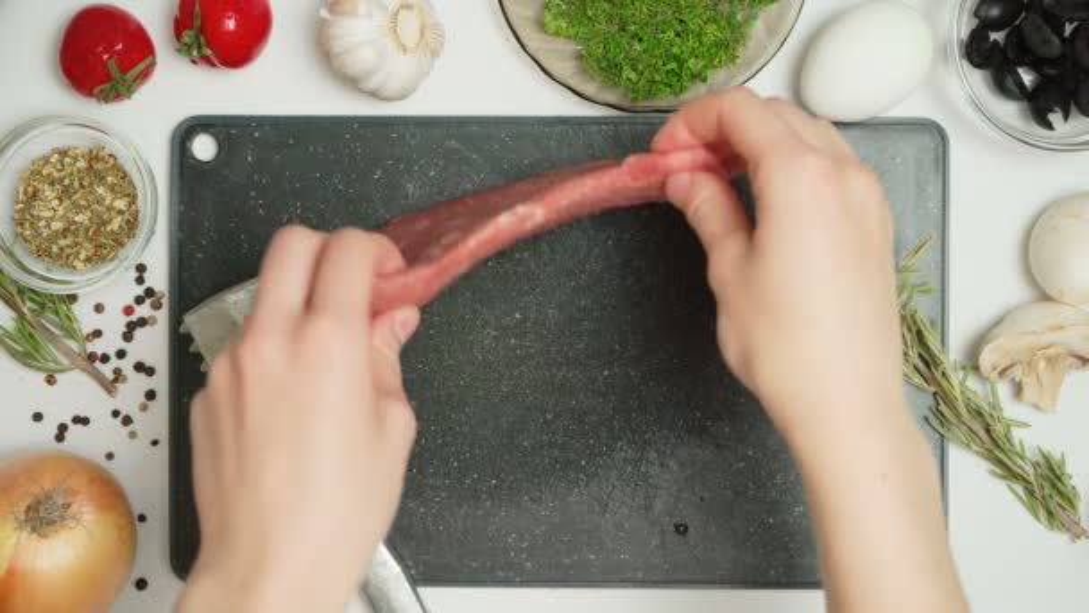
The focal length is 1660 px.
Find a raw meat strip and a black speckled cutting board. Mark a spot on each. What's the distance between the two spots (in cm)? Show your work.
Raw meat strip: pixel (516, 217), depth: about 66.5 cm
Black speckled cutting board: pixel (536, 353), depth: about 75.3 cm
Difference across the image: about 5.7 cm
Depth difference = 75.3 - 66.5 = 8.8 cm
Straight-line distance = sqrt(difference across the image^2 + depth difference^2) = sqrt(5.7^2 + 8.8^2) = 10.5 cm
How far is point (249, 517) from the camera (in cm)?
57.8
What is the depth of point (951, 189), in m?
0.751
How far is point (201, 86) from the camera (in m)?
0.752
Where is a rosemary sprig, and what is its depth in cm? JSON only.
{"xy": [980, 416], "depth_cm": 73.5}
